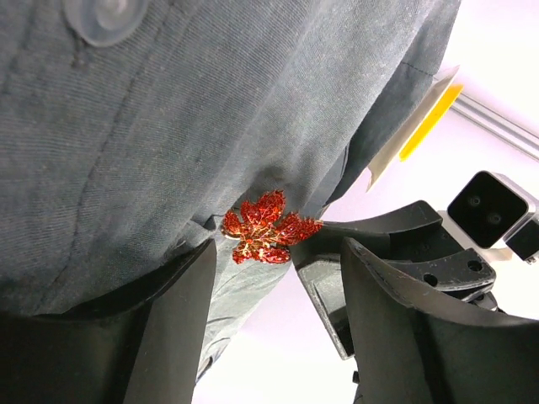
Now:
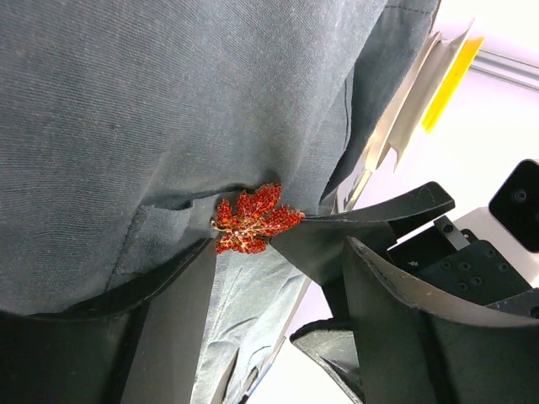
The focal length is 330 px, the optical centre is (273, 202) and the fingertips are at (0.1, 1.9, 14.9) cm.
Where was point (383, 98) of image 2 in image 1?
[381, 137]
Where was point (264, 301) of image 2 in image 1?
[245, 306]
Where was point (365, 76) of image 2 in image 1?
[369, 116]
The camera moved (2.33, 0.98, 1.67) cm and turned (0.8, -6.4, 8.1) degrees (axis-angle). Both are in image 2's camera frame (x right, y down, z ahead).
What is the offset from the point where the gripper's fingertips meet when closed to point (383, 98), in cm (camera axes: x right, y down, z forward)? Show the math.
Same point in image 1: (381, 137)
Lens distortion: small
Without the rotation = (381, 137) rotated by (-0.8, 6.4, -8.1) degrees = (412, 121)
Disparity in x = 412 - 383 = 29 px
Pixels from centre = 412 - 273 = 139 px
Depth = (focal length * move right - pixels from centre * move ahead) / disparity = (330 * 2.33 - 139 * 1.67) / 29 = (768.9 - 232.13) / 29 = 536.77 / 29 = 18.5 cm
Right of the camera = (x - centre x) * depth / focal length = (383 - 273) * 18.5 / 330 = 6.2 cm
Down from the camera = (y - centre y) * depth / focal length = (98 - 202) * 18.5 / 330 = -5.8 cm
From the fingertips = (right, down, depth) - fingertips = (6.2, -5.8, 18.5) - (0.1, 1.9, 14.9) = (6.1, -7.7, 3.6) cm
Between the fingers? no
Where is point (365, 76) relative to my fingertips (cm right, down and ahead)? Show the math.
Same point in image 1: (369, 116)
Lens distortion: small
Without the rotation = (369, 116) rotated by (-0.8, 6.4, -8.1) degrees = (396, 102)
Disparity in x = 396 - 365 = 31 px
Pixels from centre = 396 - 273 = 123 px
Depth = (focal length * move right - pixels from centre * move ahead) / disparity = (330 * 2.33 - 123 * 1.67) / 31 = (768.9 - 205.41) / 31 = 563.49 / 31 = 18.2 cm
Right of the camera = (x - centre x) * depth / focal length = (365 - 273) * 18.2 / 330 = 5.1 cm
Down from the camera = (y - centre y) * depth / focal length = (76 - 202) * 18.2 / 330 = -6.9 cm
From the fingertips = (right, down, depth) - fingertips = (5.1, -6.9, 18.2) - (0.1, 1.9, 14.9) = (5.0, -8.8, 3.3) cm
Between the fingers? no
